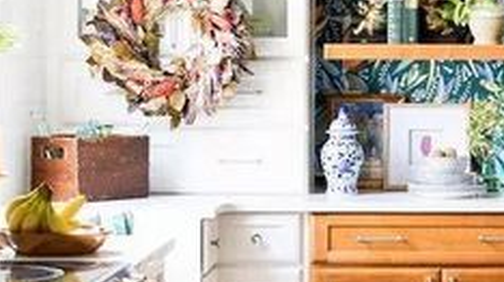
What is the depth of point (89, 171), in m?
4.328
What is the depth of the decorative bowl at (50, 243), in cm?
267.0
